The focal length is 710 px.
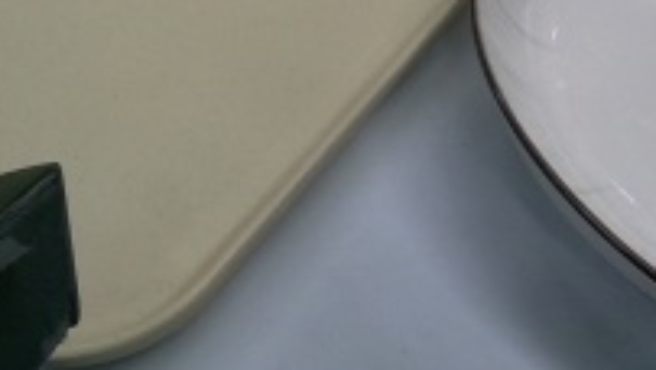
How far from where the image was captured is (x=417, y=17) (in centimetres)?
20.4

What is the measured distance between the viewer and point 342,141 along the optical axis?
178mm

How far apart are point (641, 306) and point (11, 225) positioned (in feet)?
0.447

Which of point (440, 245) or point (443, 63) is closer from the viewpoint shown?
point (440, 245)

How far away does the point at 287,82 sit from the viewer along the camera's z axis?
0.625 feet

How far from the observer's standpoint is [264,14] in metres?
0.204

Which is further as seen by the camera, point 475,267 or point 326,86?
point 326,86

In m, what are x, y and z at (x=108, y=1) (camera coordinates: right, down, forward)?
(-0.064, -0.054, 0.207)

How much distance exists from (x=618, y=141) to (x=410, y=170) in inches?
2.17

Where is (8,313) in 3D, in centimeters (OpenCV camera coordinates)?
(-3.3, 1.3, 7.4)

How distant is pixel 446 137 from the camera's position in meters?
0.182

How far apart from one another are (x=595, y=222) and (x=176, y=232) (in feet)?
0.301

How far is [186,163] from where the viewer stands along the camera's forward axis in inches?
6.93

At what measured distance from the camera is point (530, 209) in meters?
0.172

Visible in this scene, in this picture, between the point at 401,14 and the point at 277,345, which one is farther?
the point at 401,14

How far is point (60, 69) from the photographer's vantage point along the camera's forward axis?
0.193m

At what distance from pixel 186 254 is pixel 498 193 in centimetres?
7.6

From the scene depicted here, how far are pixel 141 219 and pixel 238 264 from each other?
1.06 inches

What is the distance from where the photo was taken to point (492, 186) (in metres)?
0.175

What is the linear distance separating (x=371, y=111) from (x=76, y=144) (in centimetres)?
7.6

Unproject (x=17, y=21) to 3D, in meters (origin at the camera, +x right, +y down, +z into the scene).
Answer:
(-0.089, -0.047, 0.203)
